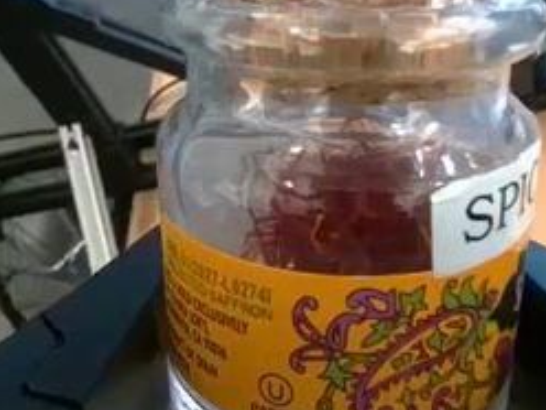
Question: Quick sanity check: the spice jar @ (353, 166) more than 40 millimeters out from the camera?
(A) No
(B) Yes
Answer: (B) Yes

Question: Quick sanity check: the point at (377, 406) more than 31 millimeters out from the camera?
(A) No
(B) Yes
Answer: (B) Yes

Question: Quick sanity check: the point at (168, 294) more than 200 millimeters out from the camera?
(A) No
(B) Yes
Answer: (A) No

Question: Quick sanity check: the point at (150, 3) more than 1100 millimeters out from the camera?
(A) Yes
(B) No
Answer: (A) Yes

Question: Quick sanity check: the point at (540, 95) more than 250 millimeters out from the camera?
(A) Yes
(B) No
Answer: (A) Yes

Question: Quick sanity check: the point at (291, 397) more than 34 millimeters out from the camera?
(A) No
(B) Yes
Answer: (B) Yes

